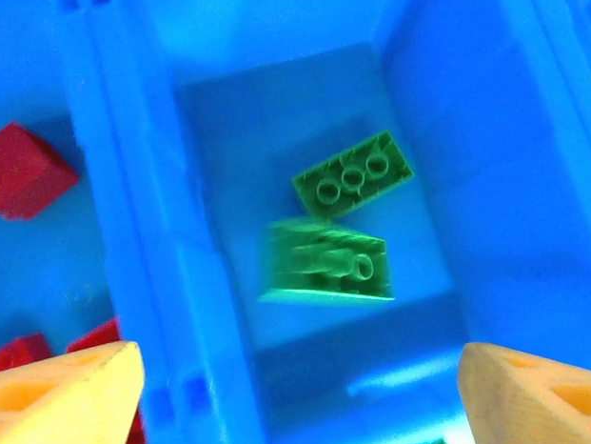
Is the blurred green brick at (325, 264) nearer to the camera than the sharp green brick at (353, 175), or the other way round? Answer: blurred green brick
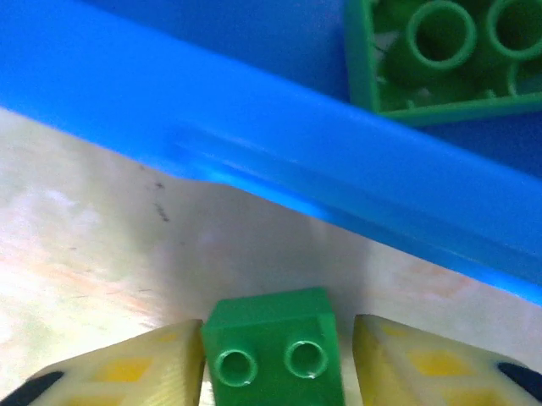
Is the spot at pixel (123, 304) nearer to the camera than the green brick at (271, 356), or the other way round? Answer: green brick at (271, 356)
